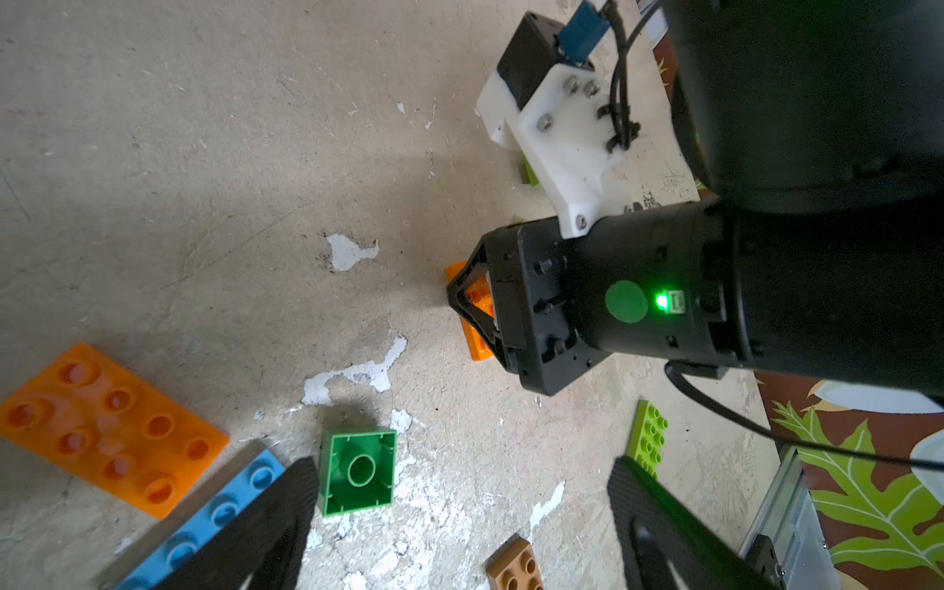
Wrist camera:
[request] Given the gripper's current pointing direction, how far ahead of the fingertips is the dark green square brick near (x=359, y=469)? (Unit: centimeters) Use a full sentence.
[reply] The axial distance from the jaws to the dark green square brick near (x=359, y=469) is 4.3 cm.
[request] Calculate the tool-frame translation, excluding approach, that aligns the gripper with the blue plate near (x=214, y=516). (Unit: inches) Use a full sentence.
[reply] To center the blue plate near (x=214, y=516) on the tool axis, the gripper moves 4.0 in to the left and 1.8 in down.
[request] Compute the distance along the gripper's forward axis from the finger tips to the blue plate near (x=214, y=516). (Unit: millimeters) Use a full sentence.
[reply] For the fingertips to be even with the blue plate near (x=214, y=516), the arm must advance 17 mm.
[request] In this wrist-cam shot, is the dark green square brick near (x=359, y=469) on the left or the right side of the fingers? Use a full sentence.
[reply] The dark green square brick near (x=359, y=469) lies to the gripper's left.
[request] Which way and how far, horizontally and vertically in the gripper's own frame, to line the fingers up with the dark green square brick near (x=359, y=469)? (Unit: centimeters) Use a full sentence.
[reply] The in-plane displacement from the gripper axis to the dark green square brick near (x=359, y=469) amounts to 5.2 cm to the left and 5.5 cm down.
